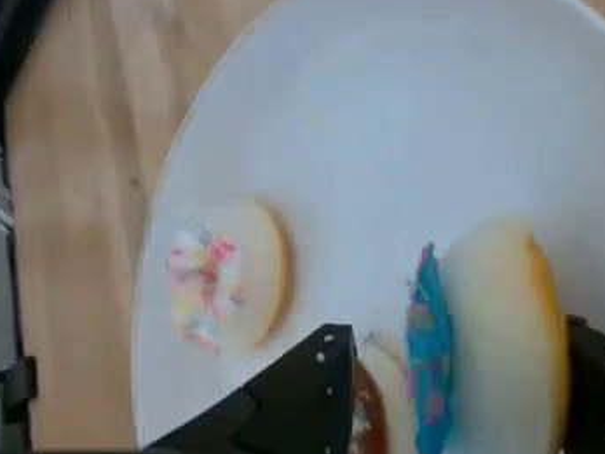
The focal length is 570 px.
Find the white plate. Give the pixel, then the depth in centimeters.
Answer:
[534,114], 11.2 centimeters

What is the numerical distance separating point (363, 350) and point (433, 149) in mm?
55

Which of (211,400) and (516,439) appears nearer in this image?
(516,439)

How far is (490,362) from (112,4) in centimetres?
31.7

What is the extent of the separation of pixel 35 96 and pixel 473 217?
0.39 metres

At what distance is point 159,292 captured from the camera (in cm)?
22.2

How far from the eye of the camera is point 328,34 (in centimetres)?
16.7

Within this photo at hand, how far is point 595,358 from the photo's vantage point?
7.8cm

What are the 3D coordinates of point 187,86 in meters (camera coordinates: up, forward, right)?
(0.060, 0.254, -0.048)

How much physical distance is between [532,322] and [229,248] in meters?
0.11

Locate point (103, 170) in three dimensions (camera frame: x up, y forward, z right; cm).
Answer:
(3.0, 31.9, -10.3)

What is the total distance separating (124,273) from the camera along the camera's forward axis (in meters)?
0.29

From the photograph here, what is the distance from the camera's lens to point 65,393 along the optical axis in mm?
331

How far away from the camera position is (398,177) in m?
0.15

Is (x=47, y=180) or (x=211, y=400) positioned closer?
(x=211, y=400)

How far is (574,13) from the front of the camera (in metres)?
0.10

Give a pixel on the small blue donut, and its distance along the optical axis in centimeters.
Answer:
[471, 360], 9.6 centimeters

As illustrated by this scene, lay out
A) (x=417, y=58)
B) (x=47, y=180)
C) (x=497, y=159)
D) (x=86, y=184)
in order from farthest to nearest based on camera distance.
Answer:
1. (x=47, y=180)
2. (x=86, y=184)
3. (x=417, y=58)
4. (x=497, y=159)

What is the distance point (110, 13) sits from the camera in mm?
336
